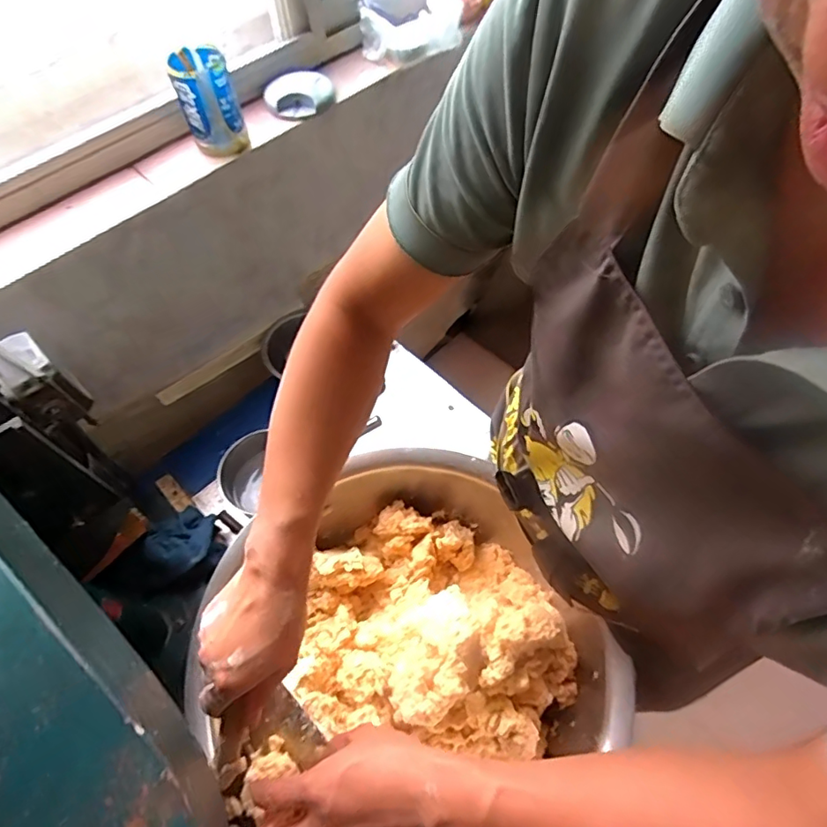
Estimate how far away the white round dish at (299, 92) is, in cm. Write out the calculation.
Edges: (263, 95), (335, 95)
Physical size ≈ 12.5 cm
Size in the image = 335 - 263 = 72 px
Focal length ≈ 530 px
Distance from the camera = focal length * physical size / size in the image = 530 * 12.5 / 72 = 92.0 cm
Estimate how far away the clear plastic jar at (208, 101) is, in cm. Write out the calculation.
Edges: (190, 48), (225, 157)
Physical size ≈ 17.7 cm
Size in the image = sqrt((225 - 190)^2 + (157 - 48)^2) = 114 px
Distance from the camera = focal length * physical size / size in the image = 530 * 17.7 / 114 = 82.3 cm
